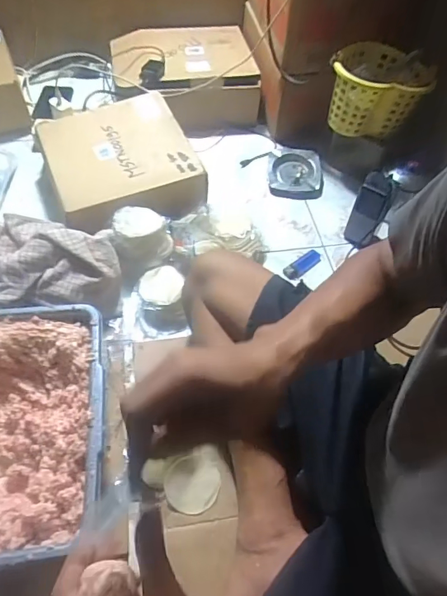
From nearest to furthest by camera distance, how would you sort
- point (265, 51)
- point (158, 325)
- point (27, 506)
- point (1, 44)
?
point (27, 506) < point (158, 325) < point (265, 51) < point (1, 44)

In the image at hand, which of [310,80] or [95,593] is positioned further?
[310,80]

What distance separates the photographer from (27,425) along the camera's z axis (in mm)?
545

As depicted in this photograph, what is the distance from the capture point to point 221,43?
3.586ft

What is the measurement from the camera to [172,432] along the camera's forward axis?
32.6cm

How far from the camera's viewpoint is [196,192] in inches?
32.62

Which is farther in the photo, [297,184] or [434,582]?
[297,184]

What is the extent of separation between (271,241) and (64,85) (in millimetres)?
708

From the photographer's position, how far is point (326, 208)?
92.9 centimetres

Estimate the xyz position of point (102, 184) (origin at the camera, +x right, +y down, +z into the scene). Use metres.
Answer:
(-0.210, -0.196, 0.778)

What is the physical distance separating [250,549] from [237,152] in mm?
805

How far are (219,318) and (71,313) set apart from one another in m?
0.200

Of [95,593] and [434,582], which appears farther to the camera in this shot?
[434,582]

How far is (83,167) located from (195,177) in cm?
19.9

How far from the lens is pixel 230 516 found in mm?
577

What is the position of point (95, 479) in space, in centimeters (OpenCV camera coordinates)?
(-13.6, 19.2, 47.1)

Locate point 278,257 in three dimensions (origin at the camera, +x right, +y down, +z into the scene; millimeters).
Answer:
(103, -75, 847)

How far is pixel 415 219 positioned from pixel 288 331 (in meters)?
0.141

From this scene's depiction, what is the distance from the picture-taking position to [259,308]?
0.593 m

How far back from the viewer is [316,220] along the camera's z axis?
2.989 feet

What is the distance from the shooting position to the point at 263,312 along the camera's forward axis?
0.593m

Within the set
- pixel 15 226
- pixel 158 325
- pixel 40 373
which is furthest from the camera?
pixel 15 226

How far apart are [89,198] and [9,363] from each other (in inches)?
12.49
